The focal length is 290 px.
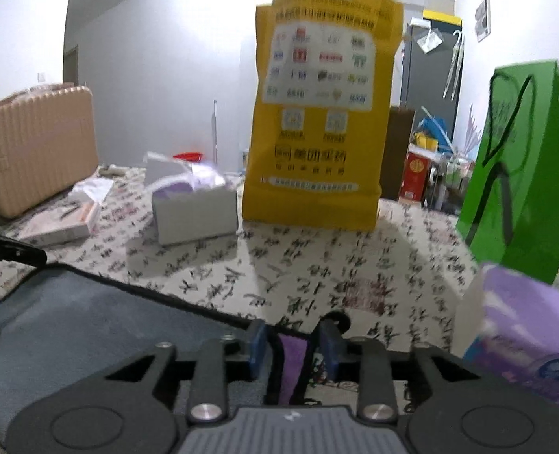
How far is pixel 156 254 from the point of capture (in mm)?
314

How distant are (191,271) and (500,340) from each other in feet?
0.897

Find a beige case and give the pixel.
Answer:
(32,146)

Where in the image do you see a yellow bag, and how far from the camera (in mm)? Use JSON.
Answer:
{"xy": [320, 115], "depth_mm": 295}

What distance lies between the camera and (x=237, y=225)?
14.10 inches

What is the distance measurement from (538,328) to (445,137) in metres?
2.235

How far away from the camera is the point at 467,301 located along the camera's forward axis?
0.197 m

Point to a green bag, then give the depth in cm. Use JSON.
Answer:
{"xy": [529, 169], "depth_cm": 21.7}

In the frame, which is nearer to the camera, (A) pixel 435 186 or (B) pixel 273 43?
(B) pixel 273 43

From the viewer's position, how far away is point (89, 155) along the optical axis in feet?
1.896

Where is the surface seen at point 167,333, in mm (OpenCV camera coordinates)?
(-83, 76, 192)

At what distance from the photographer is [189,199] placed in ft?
1.050

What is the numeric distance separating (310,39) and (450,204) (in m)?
1.777

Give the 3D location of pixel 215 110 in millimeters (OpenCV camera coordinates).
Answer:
(-621, -1141, 2648)

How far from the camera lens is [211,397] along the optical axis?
58 mm

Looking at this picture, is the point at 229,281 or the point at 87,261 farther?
the point at 87,261

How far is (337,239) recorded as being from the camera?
13.88 inches

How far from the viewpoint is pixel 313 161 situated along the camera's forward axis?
0.324 meters

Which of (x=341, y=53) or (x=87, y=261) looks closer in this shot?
(x=341, y=53)

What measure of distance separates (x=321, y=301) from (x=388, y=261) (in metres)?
0.110
